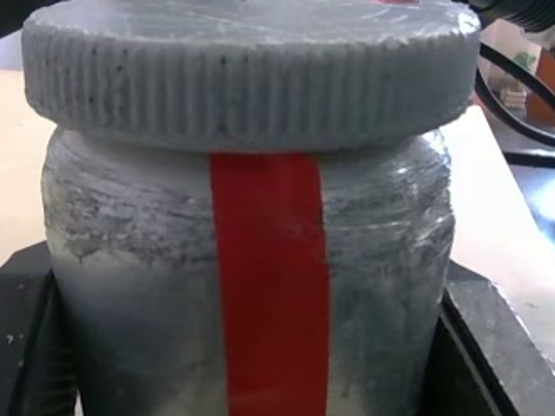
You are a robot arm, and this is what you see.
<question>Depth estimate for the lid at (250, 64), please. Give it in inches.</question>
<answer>Roughly 2.2 in.</answer>
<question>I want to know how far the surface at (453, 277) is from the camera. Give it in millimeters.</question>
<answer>Roughly 81 mm.</answer>
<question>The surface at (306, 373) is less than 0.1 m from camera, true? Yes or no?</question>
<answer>Yes.</answer>
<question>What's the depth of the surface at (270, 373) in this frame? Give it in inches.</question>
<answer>Roughly 2.5 in.</answer>
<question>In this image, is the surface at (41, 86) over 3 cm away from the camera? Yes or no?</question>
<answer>Yes.</answer>
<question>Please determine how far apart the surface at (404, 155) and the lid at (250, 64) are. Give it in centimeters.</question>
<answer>Roughly 1.8 cm.</answer>
